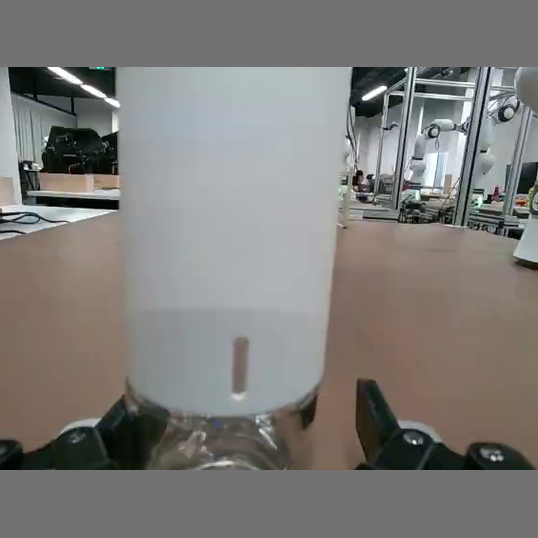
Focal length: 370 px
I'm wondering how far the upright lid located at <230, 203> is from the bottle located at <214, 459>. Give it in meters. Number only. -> 0.072
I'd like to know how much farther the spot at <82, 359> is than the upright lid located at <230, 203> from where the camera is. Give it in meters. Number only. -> 0.171
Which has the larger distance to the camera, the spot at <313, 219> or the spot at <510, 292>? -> spot at <510, 292>
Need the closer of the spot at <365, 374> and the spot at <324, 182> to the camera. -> spot at <324, 182>
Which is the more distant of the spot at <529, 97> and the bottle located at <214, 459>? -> spot at <529, 97>
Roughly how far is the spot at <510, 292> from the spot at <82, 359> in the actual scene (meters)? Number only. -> 0.523
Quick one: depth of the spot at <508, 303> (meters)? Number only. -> 0.444
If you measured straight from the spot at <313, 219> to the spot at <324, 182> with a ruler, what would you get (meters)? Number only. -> 0.010
